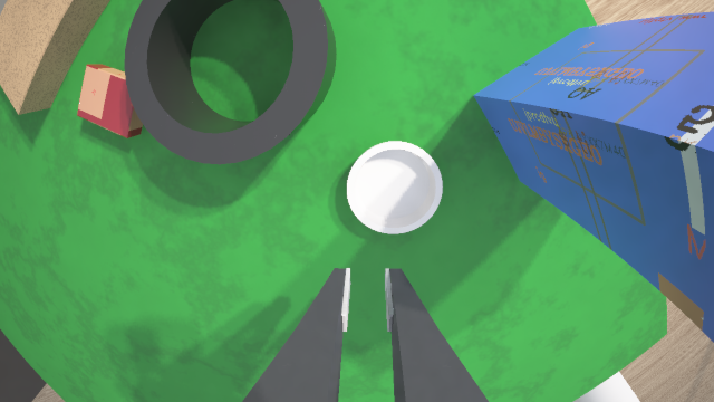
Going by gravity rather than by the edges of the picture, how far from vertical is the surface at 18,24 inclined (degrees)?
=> 90°
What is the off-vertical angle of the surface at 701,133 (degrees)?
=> 0°
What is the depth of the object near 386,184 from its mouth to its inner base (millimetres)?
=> 10 mm
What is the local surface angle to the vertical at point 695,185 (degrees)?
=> 0°
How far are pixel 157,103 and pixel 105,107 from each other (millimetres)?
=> 71 mm
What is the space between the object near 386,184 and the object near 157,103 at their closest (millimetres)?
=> 35 mm
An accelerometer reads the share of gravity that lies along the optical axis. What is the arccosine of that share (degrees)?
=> 19°
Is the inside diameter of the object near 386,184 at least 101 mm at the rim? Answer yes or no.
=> no
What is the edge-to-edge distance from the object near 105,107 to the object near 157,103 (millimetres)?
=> 14 mm
